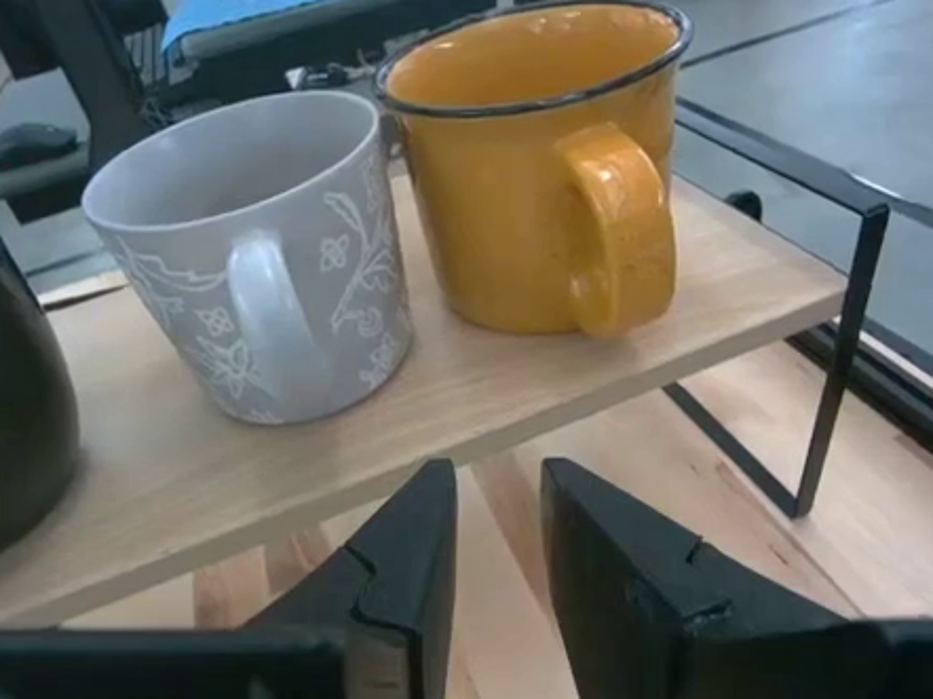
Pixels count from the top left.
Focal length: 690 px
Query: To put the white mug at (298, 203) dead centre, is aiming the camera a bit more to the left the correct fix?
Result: Yes
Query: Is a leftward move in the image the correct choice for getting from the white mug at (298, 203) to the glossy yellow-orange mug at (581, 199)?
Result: No
